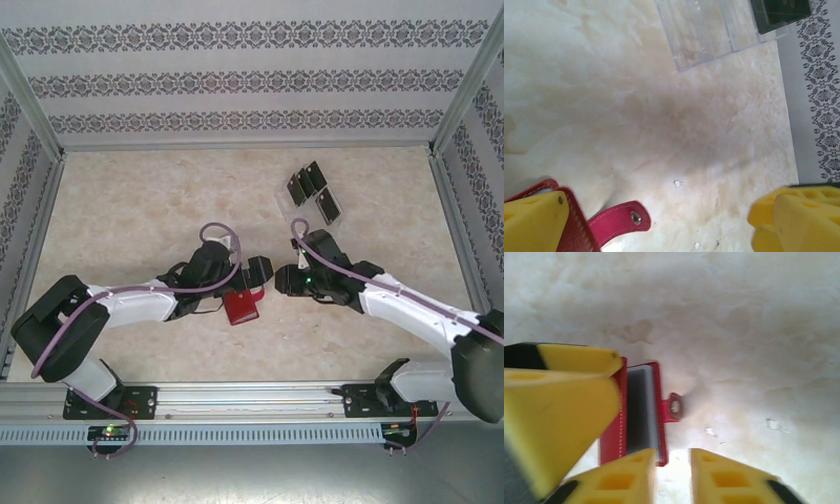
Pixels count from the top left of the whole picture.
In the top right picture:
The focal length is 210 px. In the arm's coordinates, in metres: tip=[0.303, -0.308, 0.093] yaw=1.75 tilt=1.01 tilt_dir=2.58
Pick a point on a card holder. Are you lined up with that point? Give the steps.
Card holder: pixel (577, 236)
Where the gripper would land if lowered vertically: (589, 191)
Error right in the picture ≈ -0.011 m
Error up in the picture ≈ -0.025 m
Picture right, in the arm's axes = (cos(yaw), sin(yaw)) = (cos(1.75), sin(1.75)) = (-0.178, 0.984)
Picture up, in the arm's axes = (-sin(yaw), cos(yaw)) = (-0.984, -0.178)
Move = error right × picture right + error up × picture up = -0.011 × (-0.178, 0.984) + (-0.025) × (-0.984, -0.178) = (0.027, -0.006) m
Target = tip + move = (0.303, -0.308) + (0.027, -0.006) = (0.330, -0.314) m
Distance to move = √(0.027² + (-0.006)²) = 0.028 m
Lined up (within 0.02 m)? 0.028 ≥ 0.02, so no
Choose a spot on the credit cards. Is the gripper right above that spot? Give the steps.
Credit cards: pixel (780, 13)
Where the gripper would land if lowered vertically: (589, 191)
Error right in the picture ≈ 0.148 m
Error up in the picture ≈ 0.183 m
Picture right, in the arm's axes = (cos(yaw), sin(yaw)) = (cos(1.75), sin(1.75)) = (-0.178, 0.984)
Picture up, in the arm's axes = (-sin(yaw), cos(yaw)) = (-0.984, -0.178)
Move = error right × picture right + error up × picture up = 0.148 × (-0.178, 0.984) + 0.183 × (-0.984, -0.178) = (-0.206, 0.113) m
Target = tip + move = (0.303, -0.308) + (-0.206, 0.113) = (0.097, -0.195) m
Distance to move = √((-0.206)² + 0.113²) = 0.235 m
Lined up (within 0.02 m)? 0.235 ≥ 0.02, so no
